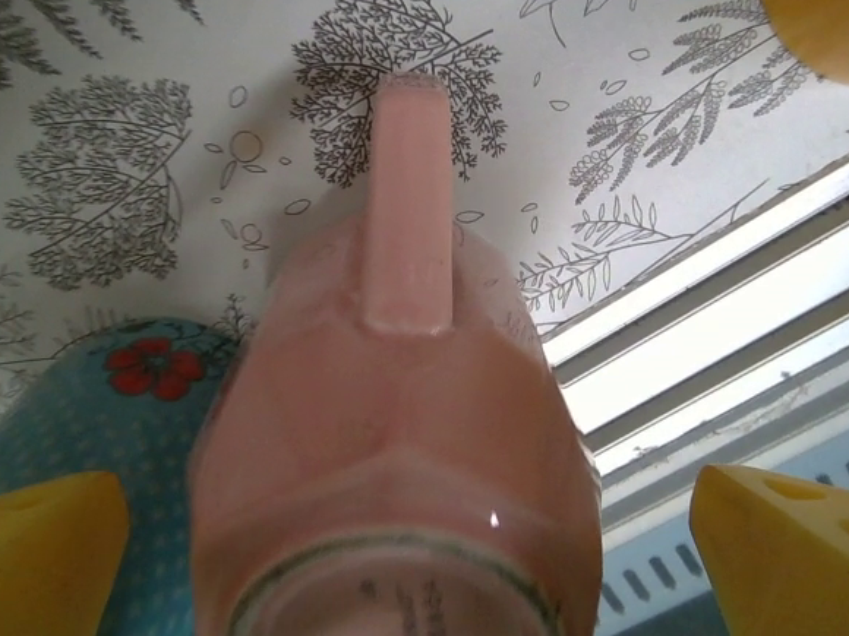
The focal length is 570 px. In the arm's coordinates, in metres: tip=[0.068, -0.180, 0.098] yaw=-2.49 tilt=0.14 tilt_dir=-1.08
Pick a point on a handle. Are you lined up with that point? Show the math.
Handle: pixel (409, 222)
Going straight down, the gripper lands at: (406, 494)
Gap right in the picture ≈ 0.002 m
Gap up in the picture ≈ 0.042 m
Picture right, in the arm's axes = (cos(yaw), sin(yaw)) = (cos(-2.49), sin(-2.49)) = (-0.795, -0.606)
Picture up, in the arm's axes = (-sin(yaw), cos(yaw)) = (0.606, -0.795)
Move = gap right × picture right + gap up × picture up = 0.002 × (-0.795, -0.606) + 0.042 × (0.606, -0.795) = (0.024, -0.035) m
Target = tip + move = (0.068, -0.180) + (0.024, -0.035) = (0.092, -0.215) m
Distance to move = √(0.024² + (-0.035)²) = 0.042 m
Lined up (within 0.02 m)? 0.042 ≥ 0.02, so no
